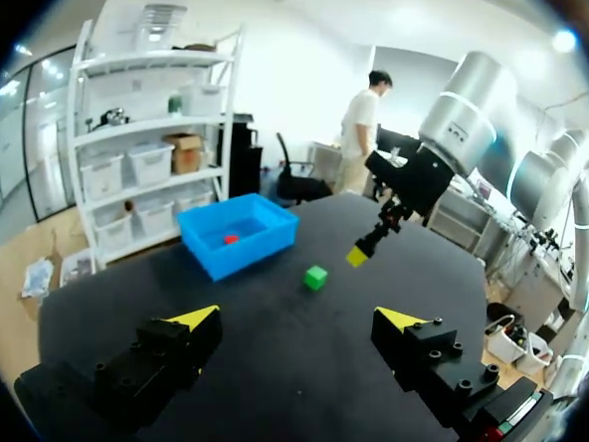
> Depth check: is the spot at column 334, row 391 in front of the spot at column 340, row 98 from the camera's point of view? Answer yes or no.
yes
> What's the z-distance of the spot at column 235, row 65 from the camera, in m?
around 1.12 m
> Checking: how far is the spot at column 357, row 132 from my camera right now, in m?
around 1.58 m
> How far does the spot at column 343, row 347 lie from the point of view of this shot, in m?
around 0.28 m
> Along the viewing direction, how far away is the spot at column 266, row 142, in m?
around 2.25 m
> Quick one: depth of the spot at column 307, row 130, in m?
around 2.63 m
> What's the spatial distance between the spot at column 266, row 142 and the spot at column 340, row 98, in m?
around 1.56 m
